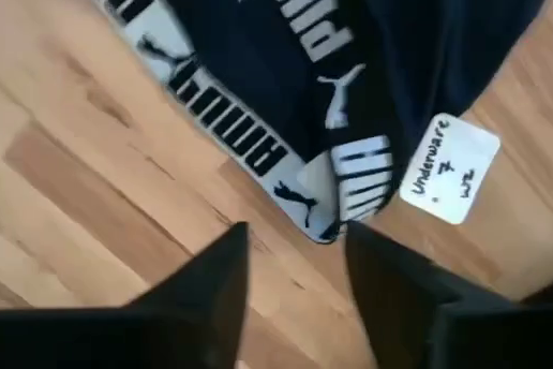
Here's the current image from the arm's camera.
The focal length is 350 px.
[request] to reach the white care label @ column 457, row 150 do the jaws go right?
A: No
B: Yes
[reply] B
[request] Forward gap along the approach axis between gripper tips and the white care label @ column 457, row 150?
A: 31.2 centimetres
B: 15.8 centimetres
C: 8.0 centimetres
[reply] C
